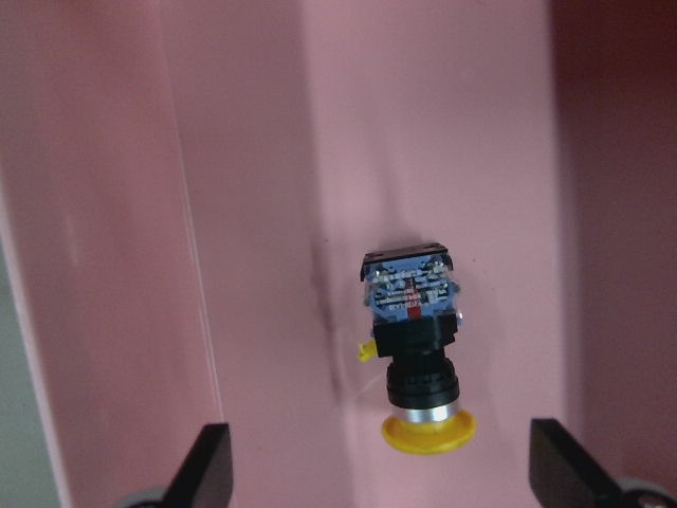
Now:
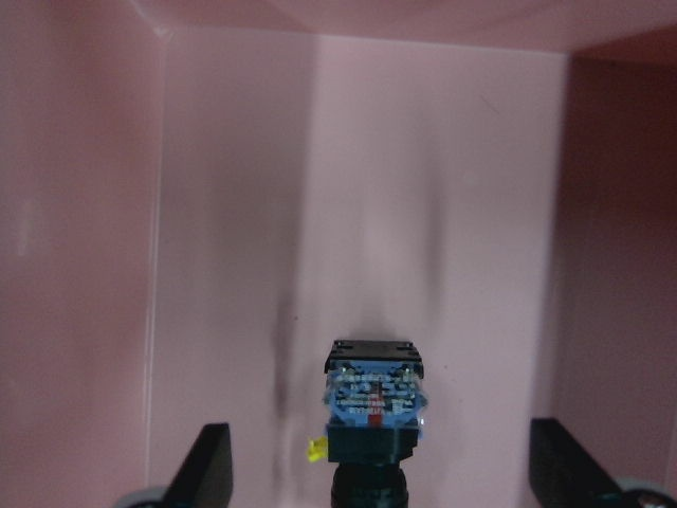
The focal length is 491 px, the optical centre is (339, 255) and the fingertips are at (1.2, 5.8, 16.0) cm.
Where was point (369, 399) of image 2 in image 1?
[405, 294]
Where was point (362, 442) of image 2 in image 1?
[406, 335]
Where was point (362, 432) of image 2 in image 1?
[404, 325]
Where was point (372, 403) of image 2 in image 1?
[409, 298]
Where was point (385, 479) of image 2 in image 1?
[433, 365]
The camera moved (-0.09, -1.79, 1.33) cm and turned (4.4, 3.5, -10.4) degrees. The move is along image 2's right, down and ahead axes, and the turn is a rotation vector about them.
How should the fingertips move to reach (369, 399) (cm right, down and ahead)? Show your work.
In image 1: (405, 294)
Lens distortion: small
Corrected for the turn = (405, 294) rotated by (-4.4, -3.5, 10.4) degrees = (364, 340)
Parallax in y = 340 - 399 = -59 px
Pixels from centre = 340 - 255 = 85 px
Depth = (focal length * move down - pixels from centre * move ahead) / parallax = (491 * (-1.79) - 85 * 1.33) / (-59) = (-878.89 - 113.05) / (-59) = -991.94 / (-59) = 16.8 cm
Right of the camera = (x - centre x) * depth / focal length = (369 - 339) * 16.8 / 491 = 1.0 cm
Down from the camera = (y - centre y) * depth / focal length = (399 - 255) * 16.8 / 491 = 4.9 cm
Offset = (right, down, depth) - fingertips = (1.0, 4.9, 16.8) - (1.2, 5.8, 16.0) = (-0.2, -0.9, 0.8) cm
Between the fingers? maybe
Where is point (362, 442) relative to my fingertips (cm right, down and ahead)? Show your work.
In image 1: (406, 335)
Lens distortion: small
Corrected for the turn = (406, 335) rotated by (-4.4, -3.5, 10.4) degrees = (358, 382)
Parallax in y = 382 - 442 = -60 px
Pixels from centre = 382 - 255 = 127 px
Depth = (focal length * move down - pixels from centre * move ahead) / parallax = (491 * (-1.79) - 127 * 1.33) / (-60) = (-878.89 - 168.91) / (-60) = -1047.8 / (-60) = 17.5 cm
Right of the camera = (x - centre x) * depth / focal length = (362 - 339) * 17.5 / 491 = 0.8 cm
Down from the camera = (y - centre y) * depth / focal length = (442 - 255) * 17.5 / 491 = 6.7 cm
Offset = (right, down, depth) - fingertips = (0.8, 6.7, 17.5) - (1.2, 5.8, 16.0) = (-0.4, 0.9, 1.5) cm
Between the fingers? maybe
